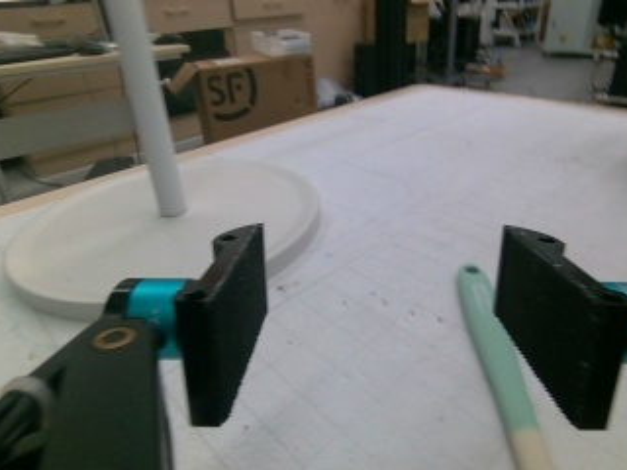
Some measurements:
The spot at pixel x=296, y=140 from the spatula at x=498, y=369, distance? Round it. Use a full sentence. The Euclidean distance from the spot at pixel x=296, y=140 to the spatula at x=498, y=369 measures 14 inches.
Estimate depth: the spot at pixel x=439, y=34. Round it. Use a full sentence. The z-distance from the camera to the spot at pixel x=439, y=34 is 138 inches.
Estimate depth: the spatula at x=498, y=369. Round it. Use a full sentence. The distance from the camera to the spatula at x=498, y=369 is 7 inches.
